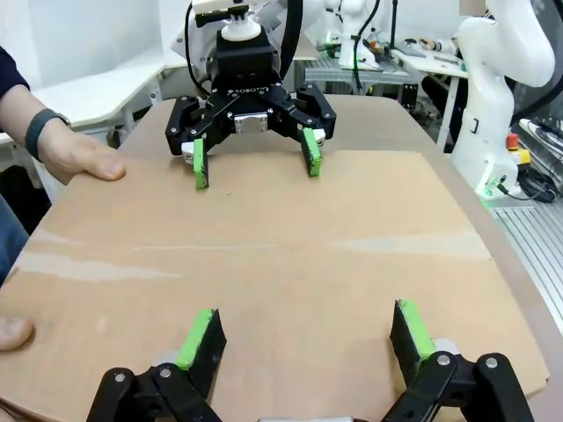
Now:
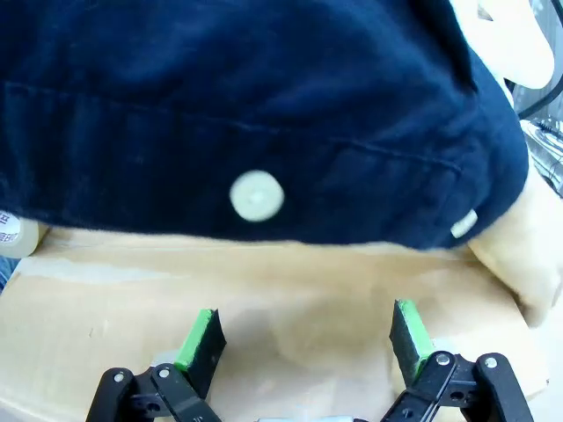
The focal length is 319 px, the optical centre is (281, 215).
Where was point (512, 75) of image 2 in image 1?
[513, 73]
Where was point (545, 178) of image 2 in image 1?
[546, 176]
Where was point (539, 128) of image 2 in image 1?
[540, 127]
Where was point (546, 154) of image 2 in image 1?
[547, 153]
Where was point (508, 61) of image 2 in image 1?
[508, 59]
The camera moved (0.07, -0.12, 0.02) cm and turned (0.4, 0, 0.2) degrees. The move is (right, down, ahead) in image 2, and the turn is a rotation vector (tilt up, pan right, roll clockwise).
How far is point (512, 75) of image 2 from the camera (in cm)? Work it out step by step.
Match in image 1: (513, 73)
Lens distortion: too large to triangulate
Estimated depth: about 45.0 cm
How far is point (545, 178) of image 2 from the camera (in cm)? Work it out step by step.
Match in image 1: (546, 176)
Lens distortion: too large to triangulate
Estimated depth: about 67.9 cm
